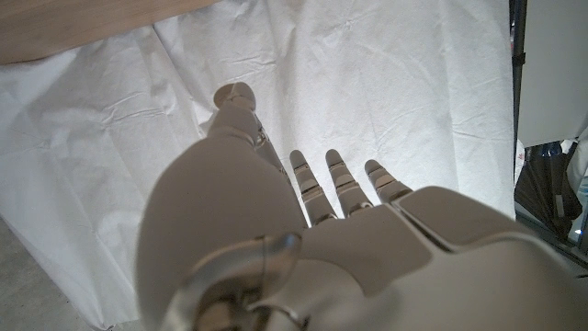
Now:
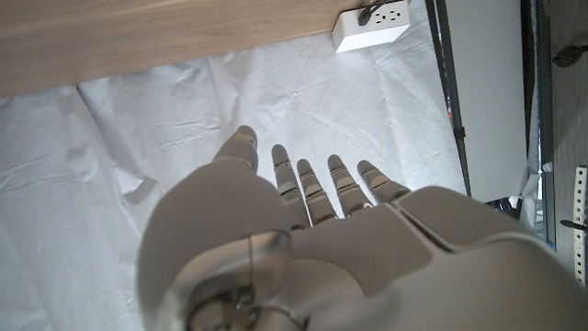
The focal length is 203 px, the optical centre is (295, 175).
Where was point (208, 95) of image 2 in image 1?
[264, 29]
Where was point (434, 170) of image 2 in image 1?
[482, 100]
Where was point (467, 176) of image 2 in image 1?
[517, 106]
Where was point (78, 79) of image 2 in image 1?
[154, 19]
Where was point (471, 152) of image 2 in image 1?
[527, 89]
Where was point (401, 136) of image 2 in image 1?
[452, 65]
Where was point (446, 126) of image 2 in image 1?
[504, 52]
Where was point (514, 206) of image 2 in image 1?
[566, 151]
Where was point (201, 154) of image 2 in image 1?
[259, 88]
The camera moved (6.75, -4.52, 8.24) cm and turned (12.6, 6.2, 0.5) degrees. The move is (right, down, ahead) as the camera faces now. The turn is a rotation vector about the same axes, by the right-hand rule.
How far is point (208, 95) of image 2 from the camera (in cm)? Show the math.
In image 1: (264, 29)
Lens distortion: small, but non-square pixels can throw off triangulation
Estimated depth ≈ 48.5 cm
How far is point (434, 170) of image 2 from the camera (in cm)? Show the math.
In image 1: (482, 100)
Lens distortion: small, but non-square pixels can throw off triangulation
Estimated depth ≈ 51.5 cm
